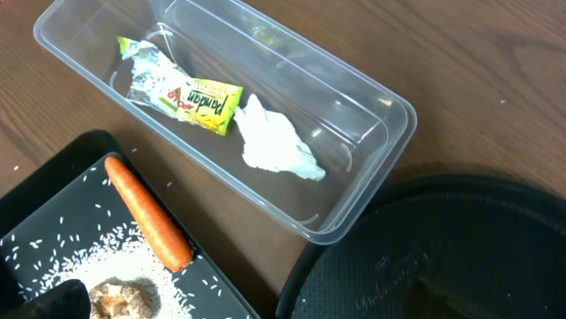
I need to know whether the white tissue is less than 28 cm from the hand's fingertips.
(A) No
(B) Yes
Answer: B
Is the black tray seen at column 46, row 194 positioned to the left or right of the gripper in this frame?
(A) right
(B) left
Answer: B
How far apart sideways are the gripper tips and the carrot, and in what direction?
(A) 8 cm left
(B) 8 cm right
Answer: A
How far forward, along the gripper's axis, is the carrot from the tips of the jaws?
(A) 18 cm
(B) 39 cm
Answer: A
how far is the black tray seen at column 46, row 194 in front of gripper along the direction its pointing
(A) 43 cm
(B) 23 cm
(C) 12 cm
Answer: B
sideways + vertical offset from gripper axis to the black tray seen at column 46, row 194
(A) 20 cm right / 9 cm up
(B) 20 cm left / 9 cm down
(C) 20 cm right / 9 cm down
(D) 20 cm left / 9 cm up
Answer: B
